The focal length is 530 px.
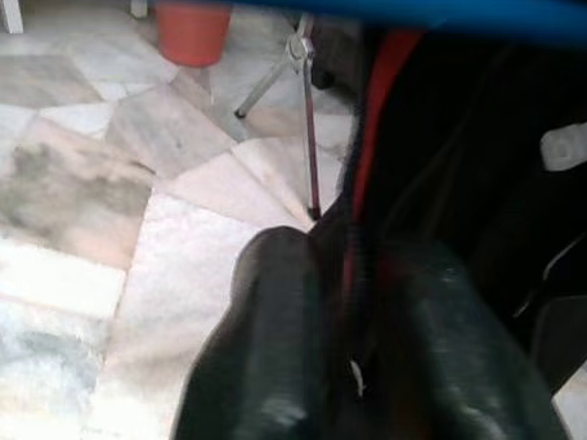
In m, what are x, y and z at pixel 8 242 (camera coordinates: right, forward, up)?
(-0.510, 0.936, -0.040)

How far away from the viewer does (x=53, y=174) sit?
1.079m

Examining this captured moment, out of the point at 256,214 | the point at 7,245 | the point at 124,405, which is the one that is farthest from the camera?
the point at 256,214

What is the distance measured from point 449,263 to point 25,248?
0.996 m

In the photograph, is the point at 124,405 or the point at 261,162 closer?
the point at 124,405

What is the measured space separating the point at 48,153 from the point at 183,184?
0.965 ft

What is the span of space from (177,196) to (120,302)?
0.293m

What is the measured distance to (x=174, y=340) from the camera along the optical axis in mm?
867

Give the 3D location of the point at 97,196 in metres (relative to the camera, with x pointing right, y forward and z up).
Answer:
(-0.398, 1.061, 0.049)

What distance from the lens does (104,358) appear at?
82.2 cm

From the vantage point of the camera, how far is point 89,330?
849 mm

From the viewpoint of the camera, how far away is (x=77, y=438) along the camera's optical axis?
0.734 metres

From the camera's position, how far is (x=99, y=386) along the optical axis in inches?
31.04

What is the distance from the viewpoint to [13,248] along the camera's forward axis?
3.051 ft

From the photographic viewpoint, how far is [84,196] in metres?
1.053

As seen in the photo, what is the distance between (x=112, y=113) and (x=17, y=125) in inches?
8.25

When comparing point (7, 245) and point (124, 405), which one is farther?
point (7, 245)

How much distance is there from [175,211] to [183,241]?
83mm

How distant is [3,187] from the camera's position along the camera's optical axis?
1.025 metres

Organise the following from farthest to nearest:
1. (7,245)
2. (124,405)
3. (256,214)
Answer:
(256,214) > (7,245) > (124,405)

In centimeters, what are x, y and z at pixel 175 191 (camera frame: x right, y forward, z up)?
(-25.2, 111.9, 6.3)

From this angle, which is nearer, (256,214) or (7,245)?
(7,245)

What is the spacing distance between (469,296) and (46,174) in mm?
1142
